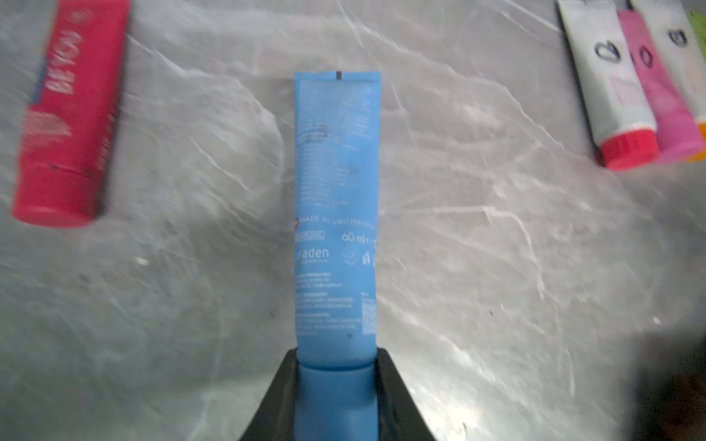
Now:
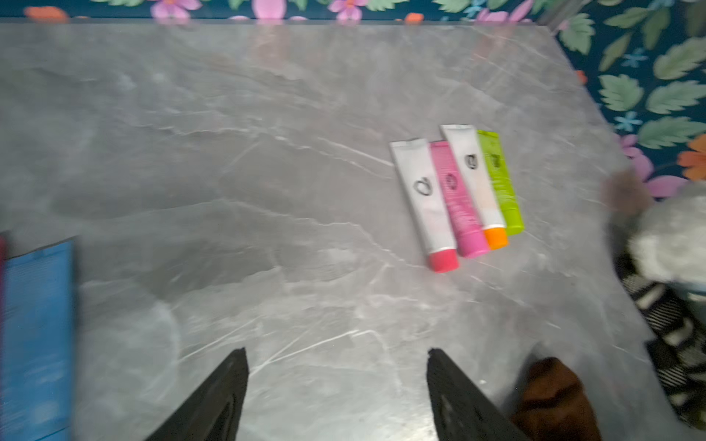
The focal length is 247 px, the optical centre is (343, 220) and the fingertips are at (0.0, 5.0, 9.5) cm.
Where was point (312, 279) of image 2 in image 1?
[442, 134]
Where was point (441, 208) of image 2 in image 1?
[634, 80]
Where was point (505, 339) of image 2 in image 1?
[694, 278]
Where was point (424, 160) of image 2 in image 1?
[609, 22]
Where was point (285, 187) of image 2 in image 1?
[419, 22]
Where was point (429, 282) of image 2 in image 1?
[593, 179]
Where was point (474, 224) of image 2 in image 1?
[683, 111]
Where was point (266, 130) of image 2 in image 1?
out of view
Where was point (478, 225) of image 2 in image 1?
[688, 113]
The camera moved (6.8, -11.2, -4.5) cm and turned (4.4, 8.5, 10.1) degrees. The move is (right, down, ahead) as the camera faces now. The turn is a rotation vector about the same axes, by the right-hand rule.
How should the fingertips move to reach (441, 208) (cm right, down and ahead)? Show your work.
Same point in image 1: (634, 80)
Lens distortion: small
Corrected for the turn = (634, 80) rotated by (-4.4, -8.5, -10.1) degrees = (529, 83)
Shift in y = 83 - 208 = -125 px
Pixels from centre = 83 - 220 = -137 px
Depth = (focal length * move down - pixels from centre * move ahead) / shift = (247 * (-11.2) - (-137) * (-4.5)) / (-125) = (-2766.4 - 616.5) / (-125) = -3382.9 / (-125) = 27.1 cm
Right of the camera = (x - centre x) * depth / focal length = (441 - 343) * 27.1 / 247 = 10.8 cm
Down from the camera = (y - centre y) * depth / focal length = (208 - 220) * 27.1 / 247 = -1.3 cm
Offset = (right, down, depth) - fingertips = (10.8, -1.3, 27.1) - (0.0, 5.0, 9.5) = (10.8, -6.3, 17.6) cm
If I closed now, would that point be between the fingertips? no
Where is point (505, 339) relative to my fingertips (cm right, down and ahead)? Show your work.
Same point in image 1: (694, 278)
Lens distortion: small
Corrected for the turn = (694, 278) rotated by (-4.4, -8.5, -10.1) degrees = (610, 237)
Shift in x = 610 - 505 = 105 px
Pixels from centre = 610 - 343 = 267 px
Depth = (focal length * move right - pixels from centre * move ahead) / shift = (247 * 6.8 - 267 * (-4.5)) / 105 = (1679.6 - (-1201.5)) / 105 = 2881.1 / 105 = 27.4 cm
Right of the camera: about 18.1 cm
Down from the camera: about 12.3 cm
Offset = (right, down, depth) - fingertips = (18.1, 12.3, 27.4) - (0.0, 5.0, 9.5) = (18.1, 7.3, 17.9) cm
If I closed now, would that point be between the fingertips? no
